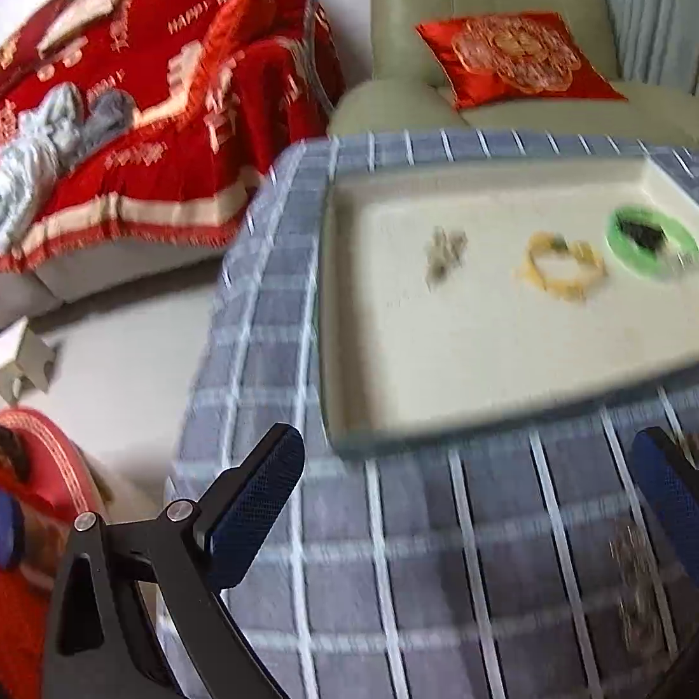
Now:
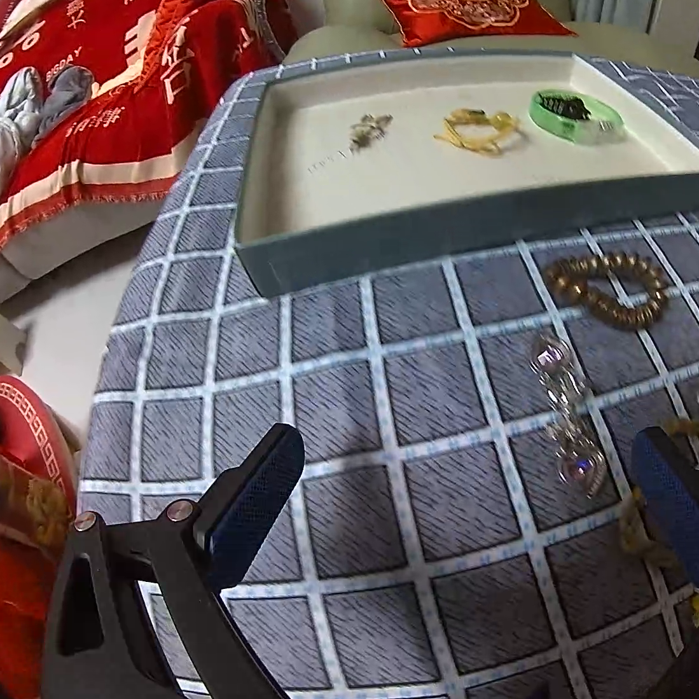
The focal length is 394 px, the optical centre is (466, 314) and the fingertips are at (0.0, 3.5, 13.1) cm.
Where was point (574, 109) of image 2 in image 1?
[653, 237]
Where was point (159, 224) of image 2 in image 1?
[217, 348]
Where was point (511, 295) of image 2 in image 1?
[594, 474]
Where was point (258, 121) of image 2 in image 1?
[323, 234]
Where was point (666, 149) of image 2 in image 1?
out of view
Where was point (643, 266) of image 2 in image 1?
out of view
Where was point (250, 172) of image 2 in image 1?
[322, 314]
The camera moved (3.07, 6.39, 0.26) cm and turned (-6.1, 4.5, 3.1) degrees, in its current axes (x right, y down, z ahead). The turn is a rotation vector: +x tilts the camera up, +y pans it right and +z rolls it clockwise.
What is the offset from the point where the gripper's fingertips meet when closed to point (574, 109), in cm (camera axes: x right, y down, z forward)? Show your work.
Match in image 1: (653, 237)
Lens distortion: too large to triangulate
Estimated depth ≈ 26.5 cm
Right of the camera ≈ 8.3 cm
Down from the camera ≈ -15.8 cm
Offset = (right, down, depth) - fingertips = (8.3, -15.8, 26.5) - (0.0, 3.5, 13.1) = (8.3, -19.3, 13.4) cm
Between the fingers? no
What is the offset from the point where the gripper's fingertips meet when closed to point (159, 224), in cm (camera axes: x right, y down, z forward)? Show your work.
Match in image 1: (217, 348)
Lens distortion: too large to triangulate
Estimated depth ≈ 19.0 cm
Right of the camera ≈ -19.6 cm
Down from the camera ≈ -5.8 cm
Offset = (right, down, depth) - fingertips = (-19.6, -5.8, 19.0) - (0.0, 3.5, 13.1) = (-19.6, -9.3, 5.9) cm
Between the fingers? no
